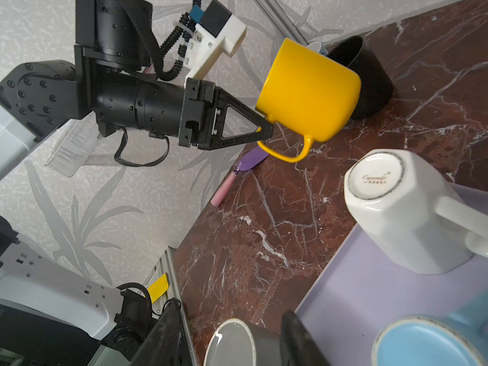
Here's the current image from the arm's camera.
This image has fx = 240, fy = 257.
If the gripper were to line up with the glossy yellow cylindrical mug near <307, 90>, would it shift left or right?
right
How much up or down, in gripper terms, separates the jaws' aim from the glossy yellow cylindrical mug near <307, 90> (centimeters)?
5.3 up
How far away along the pointing direction is the glossy yellow cylindrical mug near <307, 90> from the gripper fingertips (centimeters)?
20.1
